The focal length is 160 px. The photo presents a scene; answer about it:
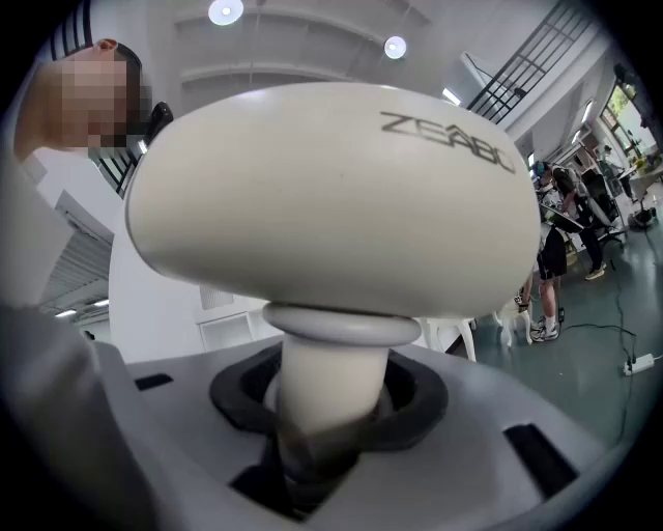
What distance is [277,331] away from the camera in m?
1.03

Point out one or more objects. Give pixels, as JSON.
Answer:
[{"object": "barrel", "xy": [332, 197]}]

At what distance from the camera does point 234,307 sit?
758 millimetres

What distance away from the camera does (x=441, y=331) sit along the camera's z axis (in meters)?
1.35

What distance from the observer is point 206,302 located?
71.0 centimetres

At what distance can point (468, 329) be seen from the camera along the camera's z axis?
1023mm

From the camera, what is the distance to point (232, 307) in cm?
75.4

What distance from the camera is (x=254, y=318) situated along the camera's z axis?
1.00 metres
